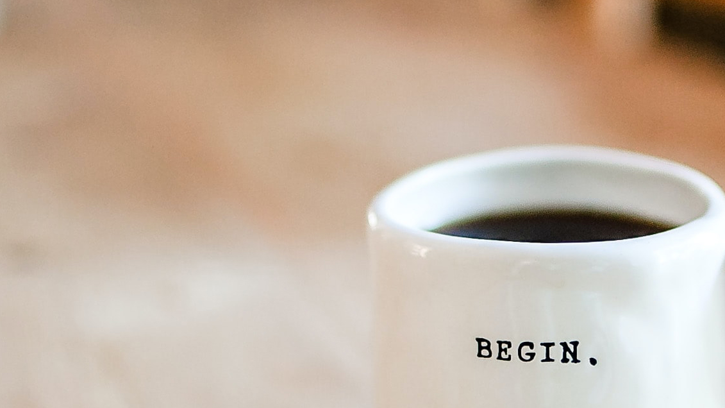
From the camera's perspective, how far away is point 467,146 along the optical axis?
2.87ft

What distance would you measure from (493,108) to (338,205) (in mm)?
245

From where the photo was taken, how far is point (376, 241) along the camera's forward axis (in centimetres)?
37

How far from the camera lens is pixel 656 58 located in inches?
43.3

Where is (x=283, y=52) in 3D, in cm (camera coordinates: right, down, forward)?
(-7, -13, 117)

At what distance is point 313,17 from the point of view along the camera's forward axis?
1306mm

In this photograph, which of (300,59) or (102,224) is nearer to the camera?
(102,224)

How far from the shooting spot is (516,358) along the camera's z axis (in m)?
0.34

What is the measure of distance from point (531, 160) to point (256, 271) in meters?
0.27

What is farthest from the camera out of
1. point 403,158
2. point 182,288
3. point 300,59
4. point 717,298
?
point 300,59

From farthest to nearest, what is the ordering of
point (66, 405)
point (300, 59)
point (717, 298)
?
point (300, 59) → point (66, 405) → point (717, 298)

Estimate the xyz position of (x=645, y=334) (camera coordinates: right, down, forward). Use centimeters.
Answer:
(7, 3, 34)

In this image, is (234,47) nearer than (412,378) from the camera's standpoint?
No

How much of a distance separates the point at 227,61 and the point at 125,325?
570mm

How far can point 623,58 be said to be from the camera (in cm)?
111

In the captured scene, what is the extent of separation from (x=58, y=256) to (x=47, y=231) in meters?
0.04

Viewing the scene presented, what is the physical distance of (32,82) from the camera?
1.07 meters

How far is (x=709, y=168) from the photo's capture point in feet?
2.64

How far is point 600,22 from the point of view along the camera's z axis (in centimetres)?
124

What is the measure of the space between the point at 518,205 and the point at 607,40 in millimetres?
795

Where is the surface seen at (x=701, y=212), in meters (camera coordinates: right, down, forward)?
(0.10, 0.00, 0.37)

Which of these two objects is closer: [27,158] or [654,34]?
[27,158]

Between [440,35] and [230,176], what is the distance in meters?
0.45
